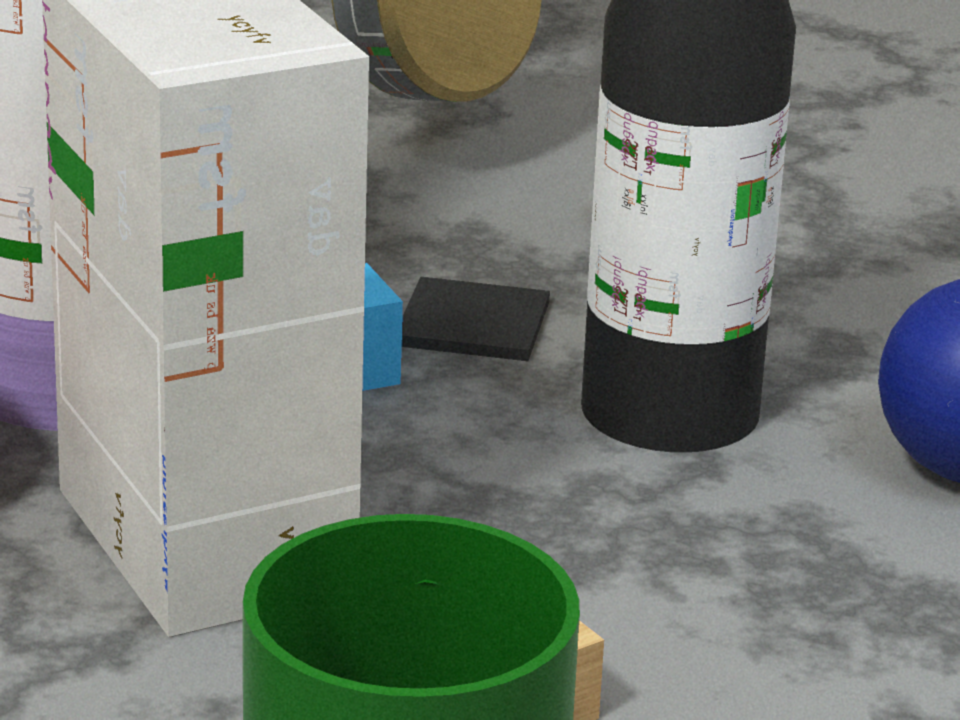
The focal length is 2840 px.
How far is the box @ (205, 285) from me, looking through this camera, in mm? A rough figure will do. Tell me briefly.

Looks like 772mm.

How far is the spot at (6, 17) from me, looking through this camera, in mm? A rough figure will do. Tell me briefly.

Looks like 860mm.

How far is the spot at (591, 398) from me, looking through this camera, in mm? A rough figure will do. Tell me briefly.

Looks like 938mm.

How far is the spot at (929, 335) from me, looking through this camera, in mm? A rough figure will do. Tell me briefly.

Looks like 886mm.

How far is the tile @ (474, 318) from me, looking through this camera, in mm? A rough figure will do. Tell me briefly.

Looks like 997mm.

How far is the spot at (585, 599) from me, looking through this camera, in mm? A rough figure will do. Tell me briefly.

Looks like 846mm.

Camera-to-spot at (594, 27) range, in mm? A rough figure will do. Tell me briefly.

1266mm or so.

